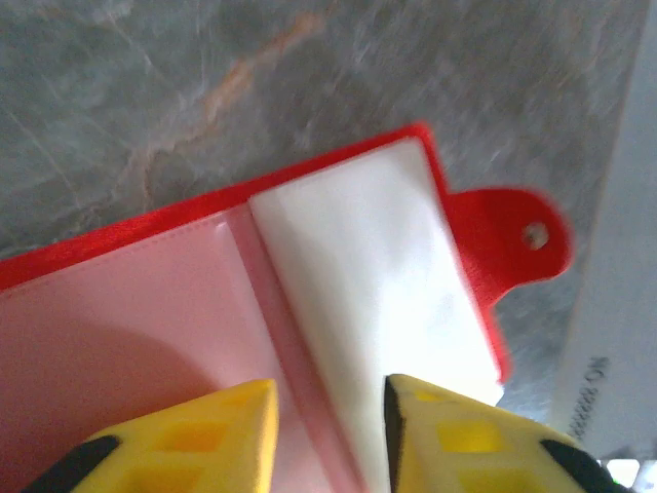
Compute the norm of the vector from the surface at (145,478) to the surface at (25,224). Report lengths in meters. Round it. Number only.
0.06
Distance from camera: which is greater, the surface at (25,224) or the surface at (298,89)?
surface at (298,89)
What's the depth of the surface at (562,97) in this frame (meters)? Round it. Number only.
0.22
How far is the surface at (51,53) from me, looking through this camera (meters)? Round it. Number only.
0.09
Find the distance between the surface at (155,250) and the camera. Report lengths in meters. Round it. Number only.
0.09
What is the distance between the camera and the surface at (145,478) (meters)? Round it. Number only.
0.06
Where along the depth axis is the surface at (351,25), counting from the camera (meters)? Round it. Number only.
0.14
